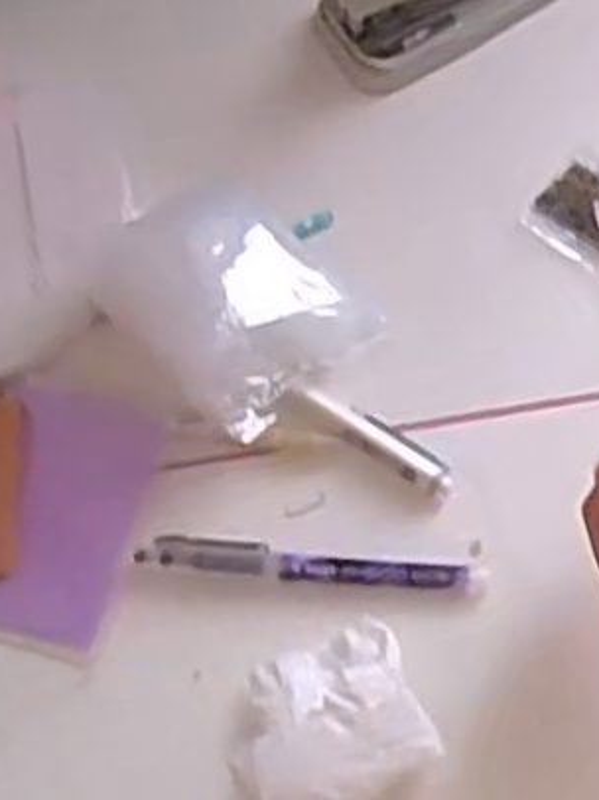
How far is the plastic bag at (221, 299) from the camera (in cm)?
51.1
